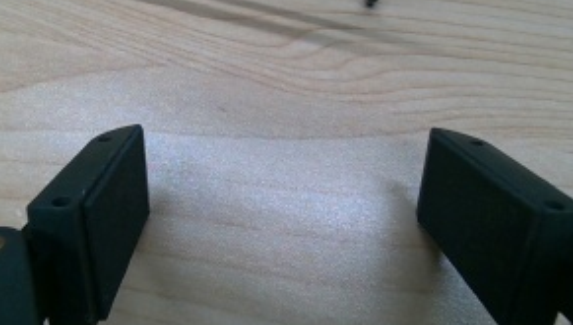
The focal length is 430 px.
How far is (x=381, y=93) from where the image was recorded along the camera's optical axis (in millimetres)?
125

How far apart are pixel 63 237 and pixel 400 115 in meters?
0.093

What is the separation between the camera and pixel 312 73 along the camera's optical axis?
0.413ft

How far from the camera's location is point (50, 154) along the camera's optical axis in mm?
107

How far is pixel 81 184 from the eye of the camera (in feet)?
0.218

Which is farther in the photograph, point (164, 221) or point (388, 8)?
point (388, 8)

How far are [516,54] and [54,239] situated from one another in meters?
0.138

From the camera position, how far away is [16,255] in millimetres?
57

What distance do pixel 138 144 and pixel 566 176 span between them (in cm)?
11.0

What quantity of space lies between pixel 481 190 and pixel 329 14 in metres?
0.081

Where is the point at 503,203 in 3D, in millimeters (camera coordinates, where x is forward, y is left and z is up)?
(72, -35, -7)

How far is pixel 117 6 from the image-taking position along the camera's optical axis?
0.430 feet

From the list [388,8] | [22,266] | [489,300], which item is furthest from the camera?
[388,8]

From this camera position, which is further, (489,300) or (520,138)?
(520,138)

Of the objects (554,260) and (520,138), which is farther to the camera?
(520,138)

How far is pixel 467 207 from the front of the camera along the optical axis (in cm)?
8.1

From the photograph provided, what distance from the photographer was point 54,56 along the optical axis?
0.121 metres

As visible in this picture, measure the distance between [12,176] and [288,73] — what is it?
0.260 feet

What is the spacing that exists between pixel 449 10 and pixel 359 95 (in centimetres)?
4.8

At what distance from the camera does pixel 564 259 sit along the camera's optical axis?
68 millimetres

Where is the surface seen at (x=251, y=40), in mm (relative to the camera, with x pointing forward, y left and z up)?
(129, 11, 37)

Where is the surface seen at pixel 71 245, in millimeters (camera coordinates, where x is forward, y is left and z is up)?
(61, 32, -12)

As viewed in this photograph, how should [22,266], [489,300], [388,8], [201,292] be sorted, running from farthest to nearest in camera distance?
[388,8] > [201,292] > [489,300] > [22,266]
